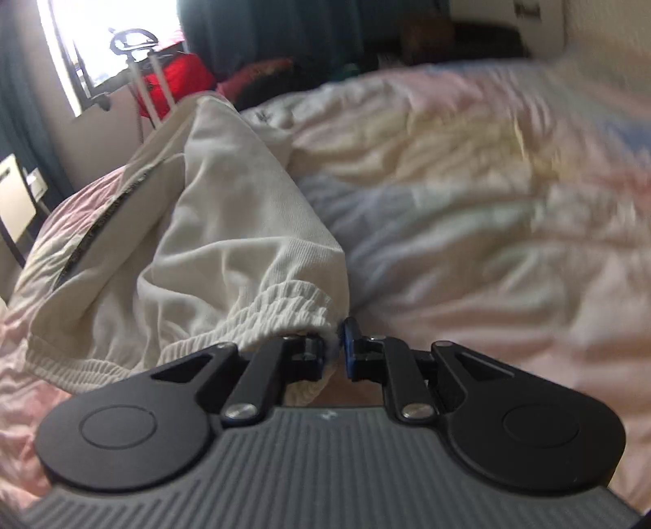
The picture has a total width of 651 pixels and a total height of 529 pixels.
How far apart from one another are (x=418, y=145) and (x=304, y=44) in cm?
138.8

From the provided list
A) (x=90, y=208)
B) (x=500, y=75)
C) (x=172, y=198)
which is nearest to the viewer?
(x=172, y=198)

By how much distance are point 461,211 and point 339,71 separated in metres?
1.096

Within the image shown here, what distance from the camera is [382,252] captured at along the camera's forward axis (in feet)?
0.877

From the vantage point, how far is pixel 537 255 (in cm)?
23.0

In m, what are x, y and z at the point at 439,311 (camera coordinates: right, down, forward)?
(0.082, 0.044, 0.217)

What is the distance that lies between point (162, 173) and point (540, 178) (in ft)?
1.534

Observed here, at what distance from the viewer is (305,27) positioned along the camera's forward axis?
1.296 m

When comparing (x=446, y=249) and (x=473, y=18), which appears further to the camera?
(x=473, y=18)

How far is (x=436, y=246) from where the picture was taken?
0.832 ft

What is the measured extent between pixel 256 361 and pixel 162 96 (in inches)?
55.66

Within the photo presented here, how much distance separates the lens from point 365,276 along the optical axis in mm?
254

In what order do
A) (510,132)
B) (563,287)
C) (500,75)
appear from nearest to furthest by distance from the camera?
(563,287)
(510,132)
(500,75)

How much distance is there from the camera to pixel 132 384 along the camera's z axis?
5.9 centimetres

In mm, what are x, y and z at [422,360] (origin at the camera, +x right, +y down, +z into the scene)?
(28, 32, 85)

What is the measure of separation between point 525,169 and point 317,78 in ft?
3.365

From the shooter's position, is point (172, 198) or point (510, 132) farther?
point (510, 132)

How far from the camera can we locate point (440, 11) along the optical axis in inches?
54.48

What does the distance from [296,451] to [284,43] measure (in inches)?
68.73

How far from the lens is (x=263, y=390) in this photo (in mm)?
65

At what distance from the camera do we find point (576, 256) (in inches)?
8.56

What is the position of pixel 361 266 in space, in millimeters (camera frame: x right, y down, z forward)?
(26, 11, 262)
